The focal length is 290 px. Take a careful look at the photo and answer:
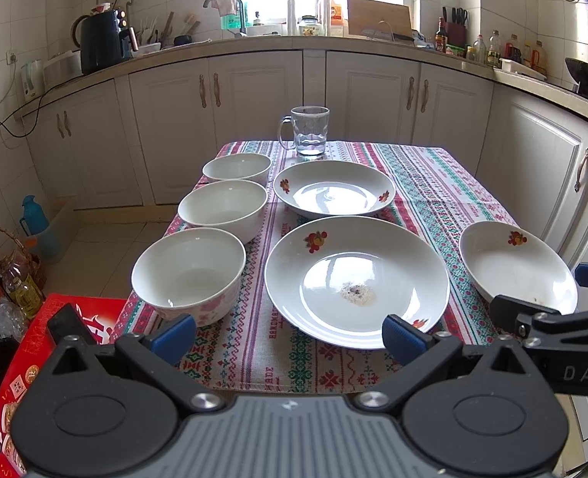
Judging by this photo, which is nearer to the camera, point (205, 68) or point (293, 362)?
point (293, 362)

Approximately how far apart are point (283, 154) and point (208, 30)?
4.043ft

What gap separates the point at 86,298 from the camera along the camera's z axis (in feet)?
1.474

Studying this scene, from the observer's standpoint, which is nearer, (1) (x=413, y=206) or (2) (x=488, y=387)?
(2) (x=488, y=387)

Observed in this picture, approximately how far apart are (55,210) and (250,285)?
1.720m

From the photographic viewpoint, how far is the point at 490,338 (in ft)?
0.737

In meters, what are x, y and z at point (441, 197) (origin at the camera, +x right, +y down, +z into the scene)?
(0.258, -0.073, 0.449)

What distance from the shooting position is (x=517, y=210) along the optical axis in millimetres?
870

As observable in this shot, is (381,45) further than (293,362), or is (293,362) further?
(381,45)

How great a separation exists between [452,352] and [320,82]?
1.126m

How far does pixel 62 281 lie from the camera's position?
3.391ft

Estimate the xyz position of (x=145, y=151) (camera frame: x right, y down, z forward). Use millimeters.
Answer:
(-692, -414, 1171)

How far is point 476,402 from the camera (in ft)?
0.157

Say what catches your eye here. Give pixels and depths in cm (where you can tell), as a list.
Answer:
- glass mug (308,131)
- patterned tablecloth (427,182): 49.7 cm
- red box (20,374)

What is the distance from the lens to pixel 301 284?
11.44 inches

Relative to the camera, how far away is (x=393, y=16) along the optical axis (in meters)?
1.121

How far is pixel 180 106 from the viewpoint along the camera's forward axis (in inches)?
41.41

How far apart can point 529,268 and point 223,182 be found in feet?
1.468
